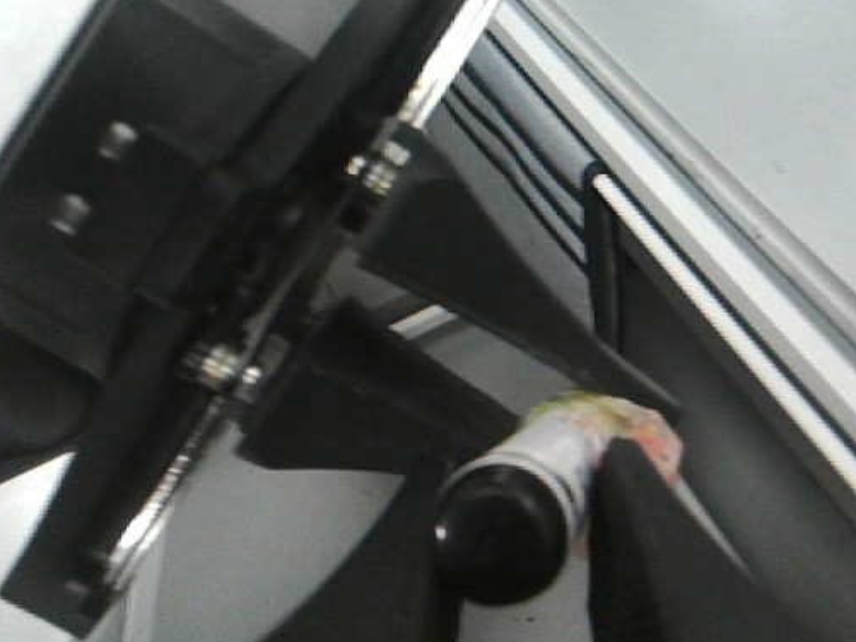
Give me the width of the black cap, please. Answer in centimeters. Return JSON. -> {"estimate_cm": 1.4}
